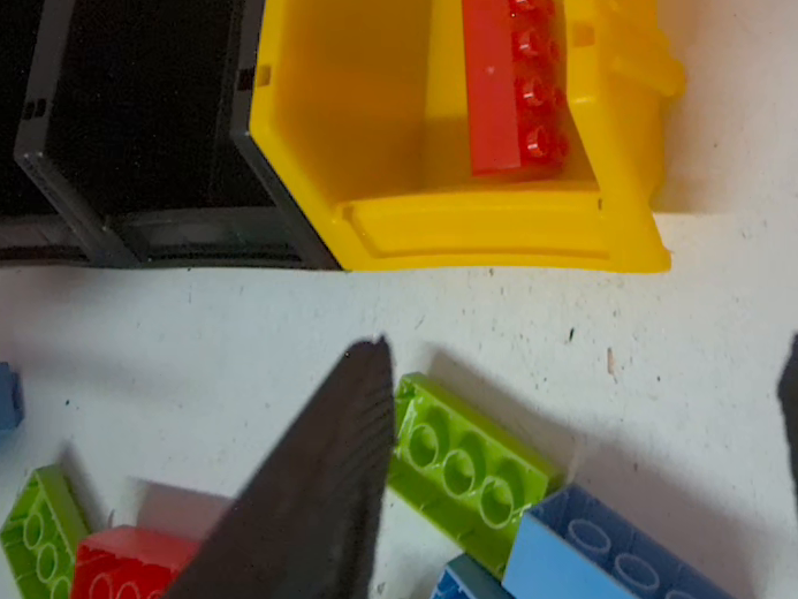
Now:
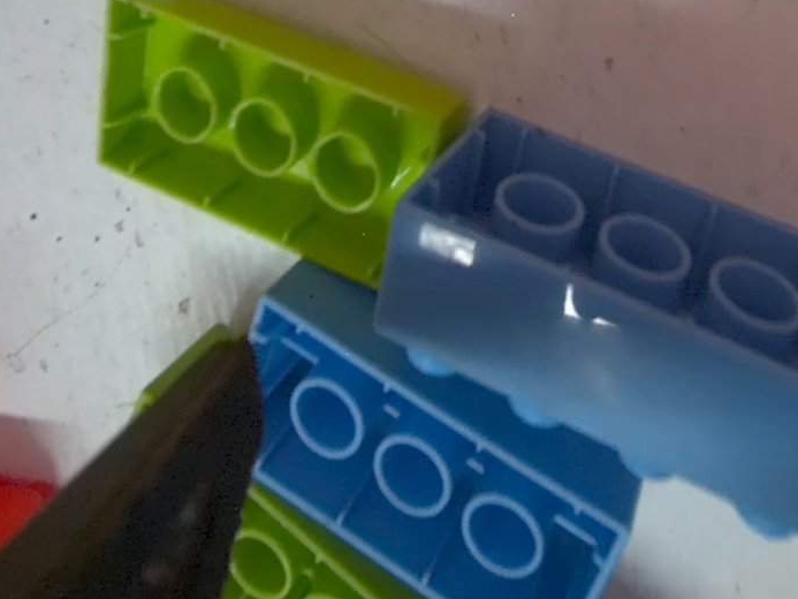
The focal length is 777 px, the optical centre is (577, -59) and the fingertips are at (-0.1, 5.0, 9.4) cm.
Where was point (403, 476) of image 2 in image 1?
out of view
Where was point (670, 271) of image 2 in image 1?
[648, 585]
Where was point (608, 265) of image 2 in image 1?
[618, 574]
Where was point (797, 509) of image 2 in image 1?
out of view
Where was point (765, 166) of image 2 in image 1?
[707, 544]
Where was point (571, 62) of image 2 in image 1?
[617, 461]
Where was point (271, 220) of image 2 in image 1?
[452, 526]
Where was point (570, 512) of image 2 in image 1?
out of view
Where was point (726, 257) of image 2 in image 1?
[675, 589]
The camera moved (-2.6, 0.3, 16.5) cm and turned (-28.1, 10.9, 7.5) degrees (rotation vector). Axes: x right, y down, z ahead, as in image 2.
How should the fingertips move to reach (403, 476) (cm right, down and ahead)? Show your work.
Match in image 1: out of view, so can't triangulate
Estimated depth: about 12.4 cm
Right of the camera: about -2.8 cm
Down from the camera: about 8.0 cm
Offset = (right, down, depth) - fingertips = (-2.8, 8.0, 12.4) - (-0.1, 5.0, 9.4) = (-2.7, 3.0, 3.0) cm
Between the fingers? no
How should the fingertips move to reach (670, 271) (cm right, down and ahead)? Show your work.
Match in image 1: (648, 585)
Lens distortion: small, but non-square pixels can throw off triangulation
Estimated depth: about 11.1 cm
Right of the camera: about 1.3 cm
Down from the camera: about 4.4 cm
Offset = (right, down, depth) - fingertips = (1.3, 4.4, 11.1) - (-0.1, 5.0, 9.4) = (1.4, -0.6, 1.7) cm
Between the fingers? no
